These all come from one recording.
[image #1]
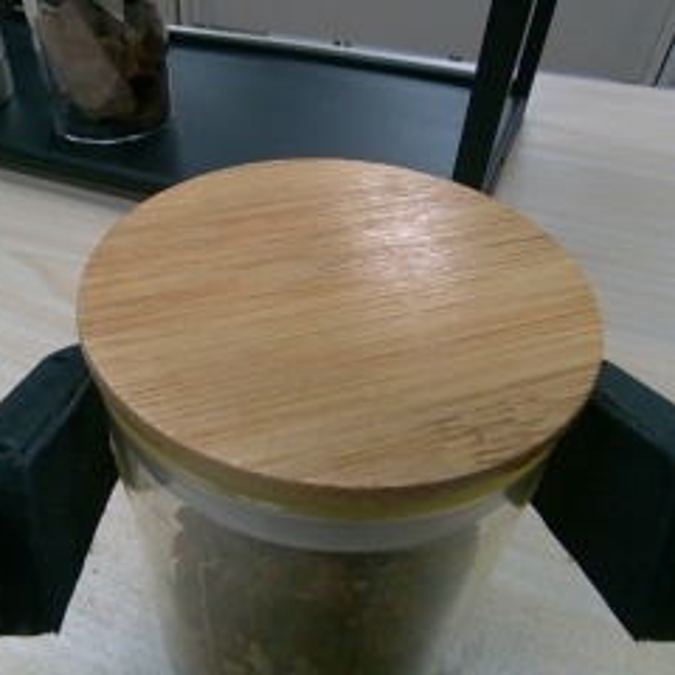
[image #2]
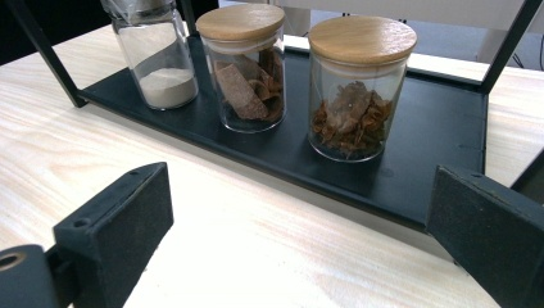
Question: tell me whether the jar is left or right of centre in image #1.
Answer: Left.

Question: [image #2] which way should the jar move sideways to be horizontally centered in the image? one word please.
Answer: Left.

